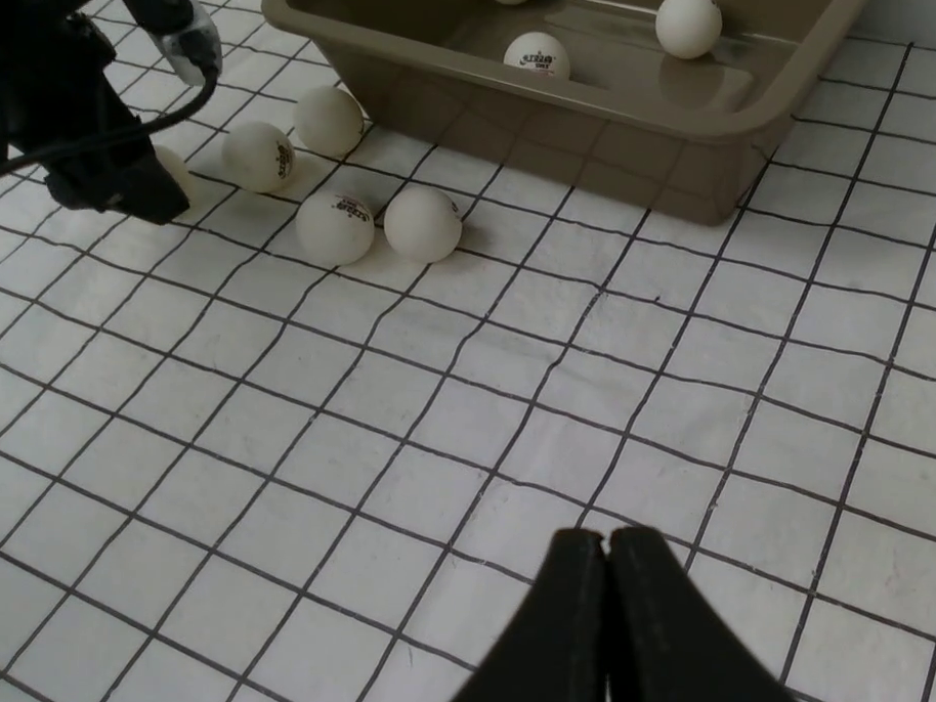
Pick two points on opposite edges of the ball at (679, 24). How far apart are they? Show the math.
Physical size ≈ 4.0 cm
Edge pixels: (655, 24), (721, 24)
Size in pixels = 721 − 655 = 66 px
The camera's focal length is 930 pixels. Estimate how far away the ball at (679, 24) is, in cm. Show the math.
Distance = focal length × physical size / size in pixels = 930 × 4.0 / 66 = 56.4 cm
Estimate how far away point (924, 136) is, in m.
0.528
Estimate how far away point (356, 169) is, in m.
0.569
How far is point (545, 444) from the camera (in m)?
0.428
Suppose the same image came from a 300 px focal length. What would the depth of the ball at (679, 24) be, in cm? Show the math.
Distance = focal length × physical size / size in pixels = 300 × 4.0 / 66 = 18.2 cm
